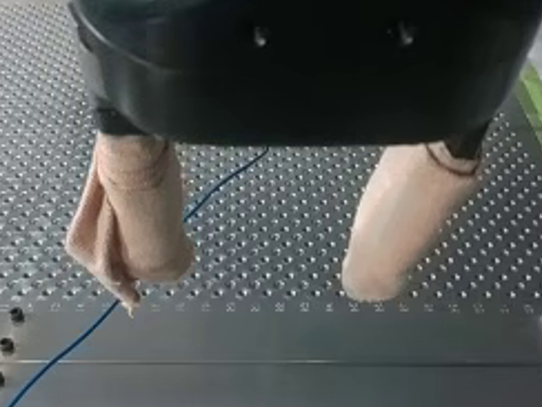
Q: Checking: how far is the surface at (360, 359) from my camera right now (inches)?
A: 19.1 in
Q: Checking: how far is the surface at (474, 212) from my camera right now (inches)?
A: 24.5 in
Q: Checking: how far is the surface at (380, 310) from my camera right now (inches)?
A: 20.6 in
